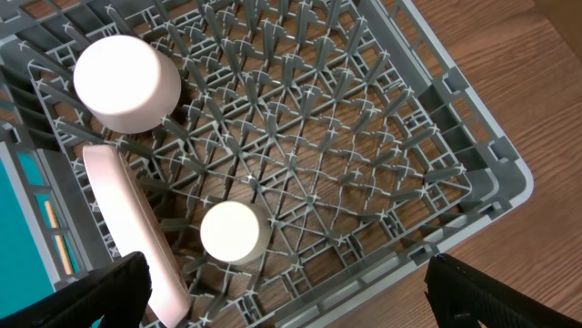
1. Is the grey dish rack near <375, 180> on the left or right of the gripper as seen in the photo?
right
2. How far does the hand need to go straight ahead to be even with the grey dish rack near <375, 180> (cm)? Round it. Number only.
28
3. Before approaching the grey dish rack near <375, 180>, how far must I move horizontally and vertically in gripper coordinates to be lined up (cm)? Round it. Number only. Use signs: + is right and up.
11, -12
